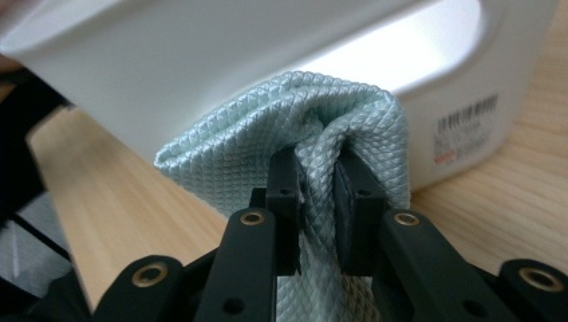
Distance between the surface at (x=81, y=120) and the surface at (x=276, y=133) please
Measure in millimeters. 405 mm
Need to know the nearer one: the surface at (x=484, y=126) or the surface at (x=276, y=133). The surface at (x=276, y=133)
please estimate depth for the surface at (x=193, y=132)
Measure in millimeters. 91 mm
In this picture, how far from the camera is the surface at (x=513, y=128) (millimeters)? 167 mm
How much is the distance from the surface at (x=484, y=126) to the surface at (x=513, y=128) (millimeters)? 44 mm
